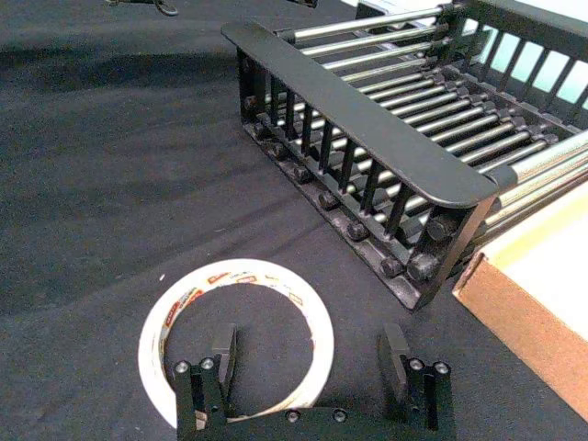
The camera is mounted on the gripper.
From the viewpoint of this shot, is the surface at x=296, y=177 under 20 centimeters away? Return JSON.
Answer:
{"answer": false}
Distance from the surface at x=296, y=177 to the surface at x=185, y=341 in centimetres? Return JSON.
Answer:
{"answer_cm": 14.0}
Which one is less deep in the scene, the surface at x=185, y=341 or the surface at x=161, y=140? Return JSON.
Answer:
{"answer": "surface at x=185, y=341"}
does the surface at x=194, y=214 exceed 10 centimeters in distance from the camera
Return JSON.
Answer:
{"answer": true}
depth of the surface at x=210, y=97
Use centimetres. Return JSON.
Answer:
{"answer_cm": 36.6}
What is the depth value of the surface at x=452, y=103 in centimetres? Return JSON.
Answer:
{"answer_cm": 36.1}
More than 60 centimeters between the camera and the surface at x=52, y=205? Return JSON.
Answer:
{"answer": false}
